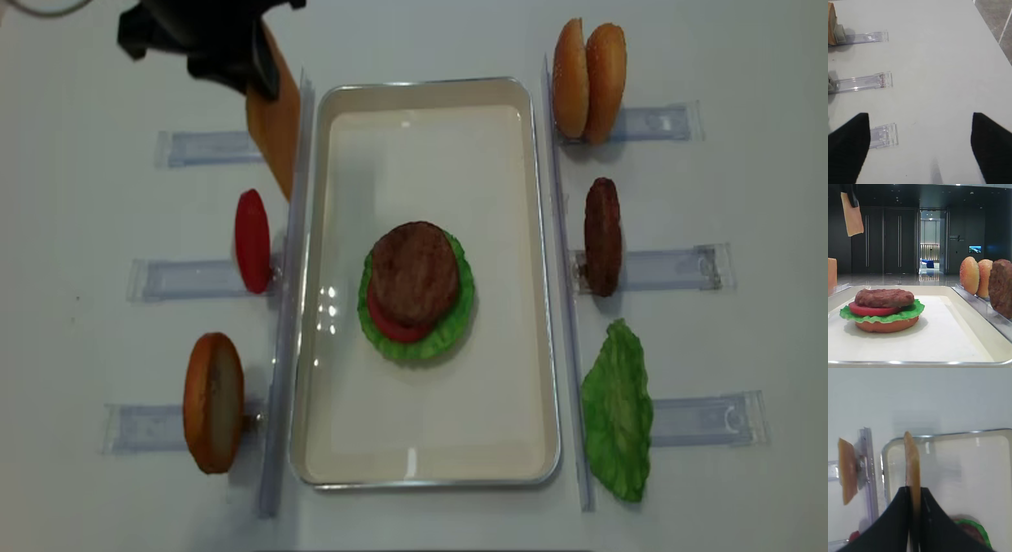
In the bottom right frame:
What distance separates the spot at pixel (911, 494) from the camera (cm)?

10.3 centimeters

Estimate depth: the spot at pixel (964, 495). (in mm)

353 millimeters

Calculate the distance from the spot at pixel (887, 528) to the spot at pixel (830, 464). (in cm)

26.5 centimeters

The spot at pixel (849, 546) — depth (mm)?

61 millimeters

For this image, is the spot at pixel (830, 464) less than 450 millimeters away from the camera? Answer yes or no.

yes

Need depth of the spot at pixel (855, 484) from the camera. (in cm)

29.3 centimeters

